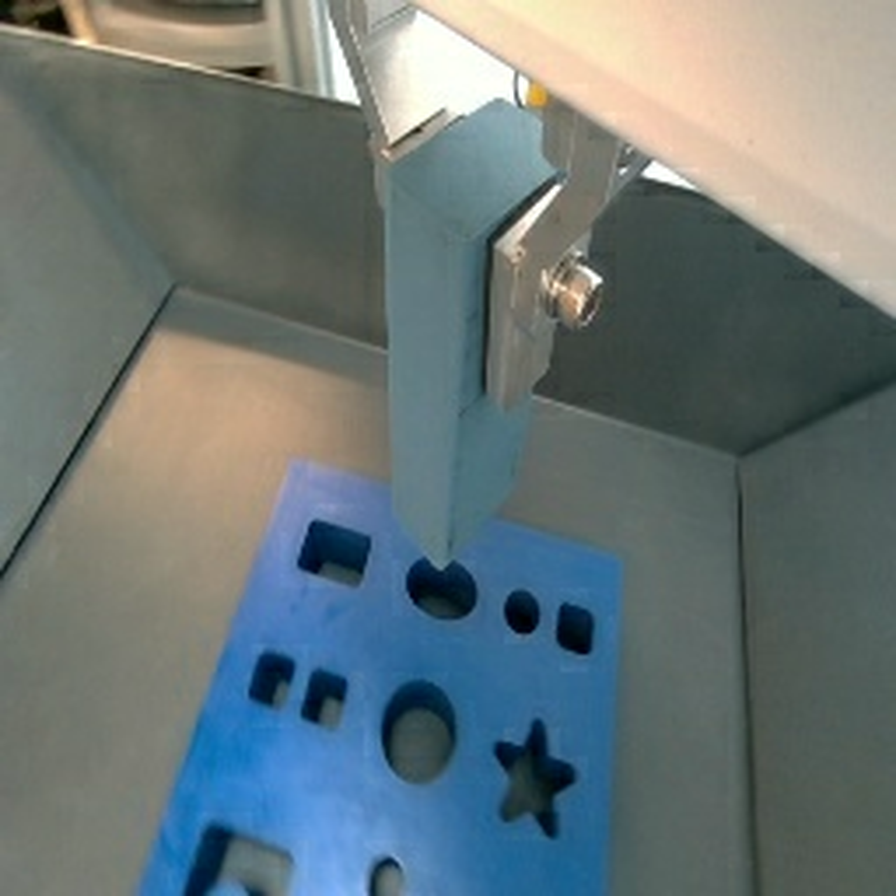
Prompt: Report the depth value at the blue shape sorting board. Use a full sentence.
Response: From the lens, the blue shape sorting board is about 30.8 cm away.

